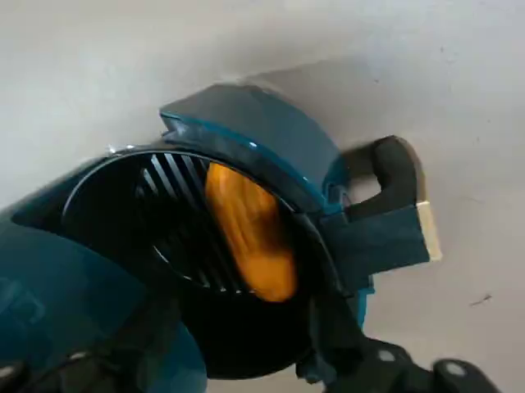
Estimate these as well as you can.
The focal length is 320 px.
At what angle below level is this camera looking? 59°
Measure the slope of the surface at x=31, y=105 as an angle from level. 0°
